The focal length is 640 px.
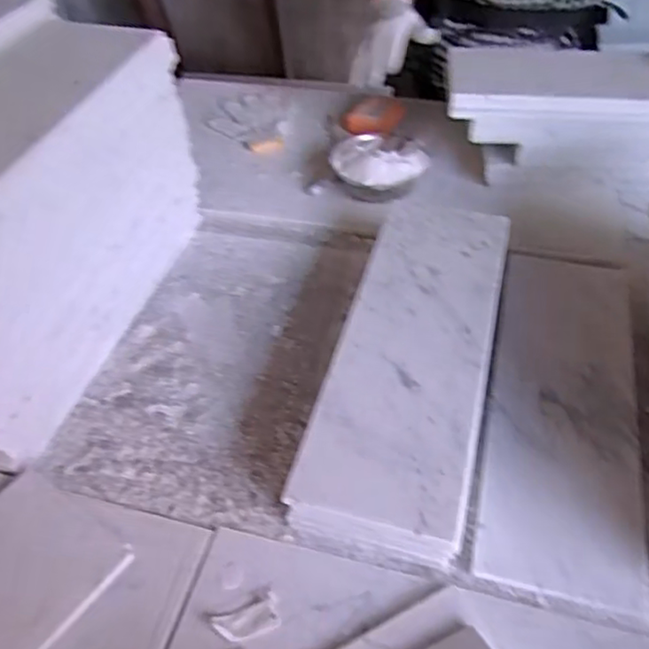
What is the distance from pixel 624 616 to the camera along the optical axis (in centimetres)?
54.9

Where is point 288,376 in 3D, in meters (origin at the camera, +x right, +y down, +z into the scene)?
(-0.043, 0.062, 0.762)

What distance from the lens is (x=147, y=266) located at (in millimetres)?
831

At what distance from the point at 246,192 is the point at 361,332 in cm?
42.1

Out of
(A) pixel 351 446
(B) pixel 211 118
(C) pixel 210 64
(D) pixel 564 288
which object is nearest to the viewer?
(A) pixel 351 446

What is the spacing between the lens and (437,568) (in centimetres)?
58.3

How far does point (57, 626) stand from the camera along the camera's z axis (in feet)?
1.786

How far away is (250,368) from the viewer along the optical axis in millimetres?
766

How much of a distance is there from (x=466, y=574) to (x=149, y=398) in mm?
393

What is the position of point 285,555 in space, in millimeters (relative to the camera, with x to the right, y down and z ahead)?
(-36, 216, 595)

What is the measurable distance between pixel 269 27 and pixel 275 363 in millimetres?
1629

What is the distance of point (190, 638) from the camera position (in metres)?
0.542

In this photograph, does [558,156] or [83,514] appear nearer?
[83,514]

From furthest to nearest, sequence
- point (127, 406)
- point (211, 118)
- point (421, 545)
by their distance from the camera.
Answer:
point (211, 118) → point (127, 406) → point (421, 545)

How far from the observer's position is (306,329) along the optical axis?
808 millimetres

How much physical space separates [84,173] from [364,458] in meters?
0.404

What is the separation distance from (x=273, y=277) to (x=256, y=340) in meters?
0.124

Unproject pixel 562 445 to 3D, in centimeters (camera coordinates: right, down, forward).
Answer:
(24.9, 12.7, 66.7)

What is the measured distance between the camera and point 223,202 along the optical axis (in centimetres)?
100.2

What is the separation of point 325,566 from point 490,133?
661mm

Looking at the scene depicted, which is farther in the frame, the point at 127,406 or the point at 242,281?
the point at 242,281

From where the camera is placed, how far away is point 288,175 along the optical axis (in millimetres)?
1034

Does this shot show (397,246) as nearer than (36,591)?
No
